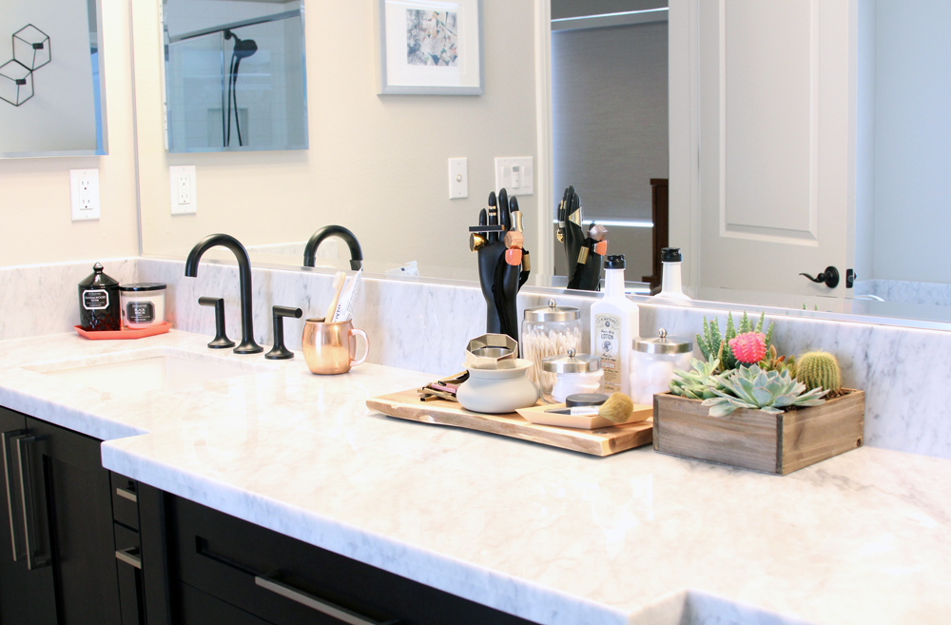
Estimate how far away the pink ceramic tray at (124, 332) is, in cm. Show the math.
Endpoints: (75, 330), (172, 326)
Actual size: about 24.3 cm
Size in pixels = sqrt((172 - 75)^2 + (330 - 326)^2) = 97 px
Focal length: about 870 px
Distance = focal length * actual size / size in pixels = 870 * 24.3 / 97 = 217.9 cm
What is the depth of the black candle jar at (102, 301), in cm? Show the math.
Endpoints: (97, 262), (100, 331)
Actual size: about 17.5 cm
Size in pixels = sqrt((100 - 97)^2 + (331 - 262)^2) = 69 px
Distance = focal length * actual size / size in pixels = 870 * 17.5 / 69 = 220.7 cm
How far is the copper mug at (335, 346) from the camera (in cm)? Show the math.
Endpoints: (302, 346), (368, 346)
Actual size: about 13.2 cm
Size in pixels = 368 - 302 = 66 px
Distance = focal length * actual size / size in pixels = 870 * 13.2 / 66 = 174.0 cm
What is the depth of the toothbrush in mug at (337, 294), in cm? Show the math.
Endpoints: (341, 271), (328, 322)
Actual size: about 10.9 cm
Size in pixels = sqrt((341 - 328)^2 + (322 - 271)^2) = 53 px
Distance = focal length * actual size / size in pixels = 870 * 10.9 / 53 = 178.9 cm
